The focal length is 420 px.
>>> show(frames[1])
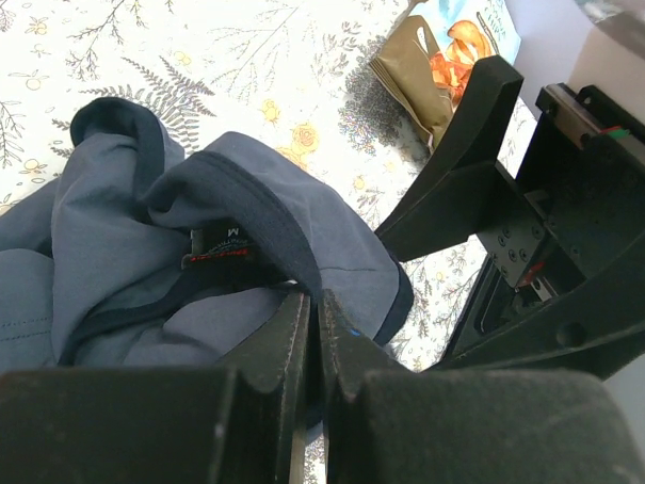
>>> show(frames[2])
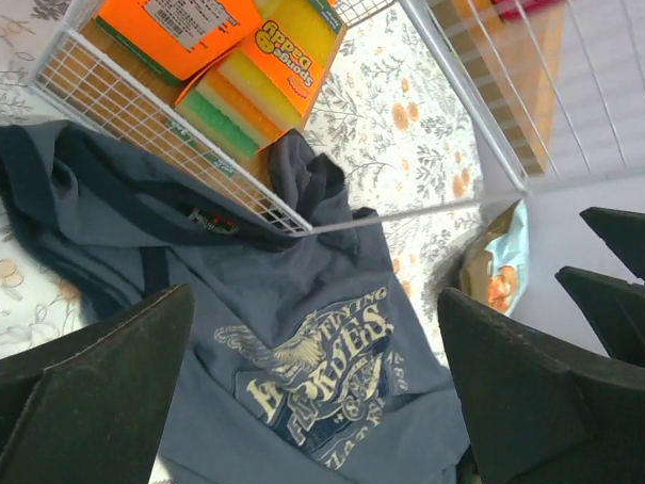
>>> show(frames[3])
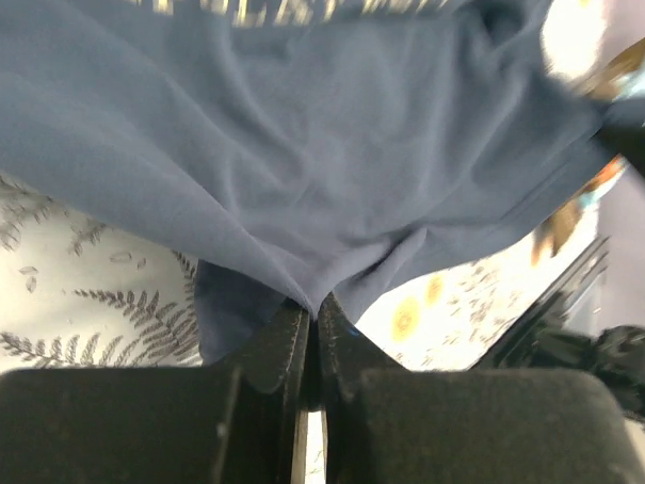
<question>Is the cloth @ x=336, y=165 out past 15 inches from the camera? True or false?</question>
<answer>false</answer>
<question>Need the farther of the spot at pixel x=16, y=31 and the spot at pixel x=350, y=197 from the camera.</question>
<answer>the spot at pixel x=350, y=197</answer>
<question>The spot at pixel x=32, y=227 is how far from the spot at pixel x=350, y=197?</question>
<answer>6 inches</answer>
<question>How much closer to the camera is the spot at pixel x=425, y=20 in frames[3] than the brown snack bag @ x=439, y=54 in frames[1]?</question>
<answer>6 inches</answer>
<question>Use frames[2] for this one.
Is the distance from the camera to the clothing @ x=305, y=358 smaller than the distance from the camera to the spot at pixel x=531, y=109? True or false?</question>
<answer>false</answer>
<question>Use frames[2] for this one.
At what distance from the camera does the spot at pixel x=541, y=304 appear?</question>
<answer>32 inches</answer>
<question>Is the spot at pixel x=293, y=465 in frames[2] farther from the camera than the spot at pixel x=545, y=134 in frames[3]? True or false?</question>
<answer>true</answer>
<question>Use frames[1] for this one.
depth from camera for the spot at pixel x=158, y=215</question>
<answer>7 inches</answer>
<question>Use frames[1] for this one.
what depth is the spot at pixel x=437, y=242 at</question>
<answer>9 inches</answer>
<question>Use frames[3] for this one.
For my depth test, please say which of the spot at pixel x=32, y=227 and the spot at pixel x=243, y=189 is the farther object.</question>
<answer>the spot at pixel x=243, y=189</answer>
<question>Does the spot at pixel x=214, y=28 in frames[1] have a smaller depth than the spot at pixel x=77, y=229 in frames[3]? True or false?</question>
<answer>false</answer>
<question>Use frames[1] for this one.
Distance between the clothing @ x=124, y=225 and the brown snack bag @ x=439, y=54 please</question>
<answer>14 inches</answer>
